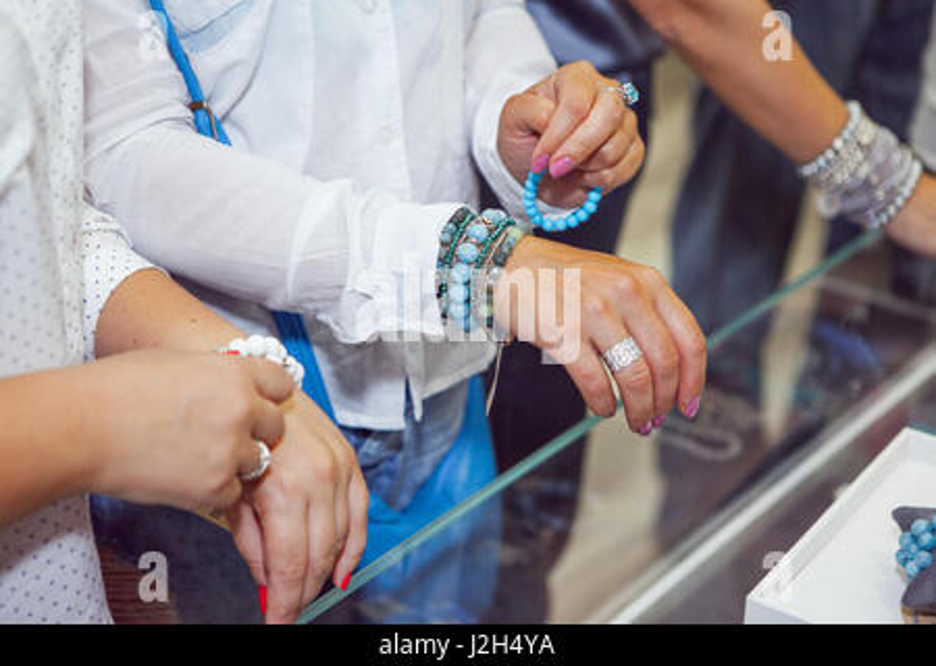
| range the white pearl bracelet at (x=267, y=352) to the shirt cuff at (x=394, y=277) (inches) | 4.9 |
| depth of the shirt cuff at (x=394, y=277) (inches) | 42.3 |
| deeper object, the surface at (x=541, y=100) vs the white pearl bracelet at (x=267, y=352) | surface at (x=541, y=100) |
| depth reading for the surface at (x=206, y=483) (inches) | 35.1 |
| the surface at (x=113, y=329) camera range (inches) | 40.6 |
| viewer distance to the surface at (x=279, y=107) (inches) | 45.9 |
| dist the surface at (x=279, y=107) to the surface at (x=541, y=100) (inches) | 7.8 |
